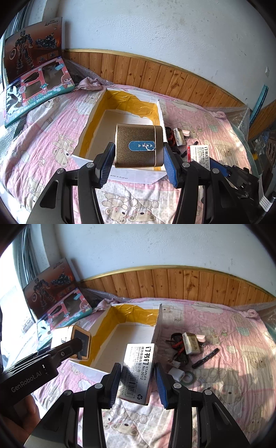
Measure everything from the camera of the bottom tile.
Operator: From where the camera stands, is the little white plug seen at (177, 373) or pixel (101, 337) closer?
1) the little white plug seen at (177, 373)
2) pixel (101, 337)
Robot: 1
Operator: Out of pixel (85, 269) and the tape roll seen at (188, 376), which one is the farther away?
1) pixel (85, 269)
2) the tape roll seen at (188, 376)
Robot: 1
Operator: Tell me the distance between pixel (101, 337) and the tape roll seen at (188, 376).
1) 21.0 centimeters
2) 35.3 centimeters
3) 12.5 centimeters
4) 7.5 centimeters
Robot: 2
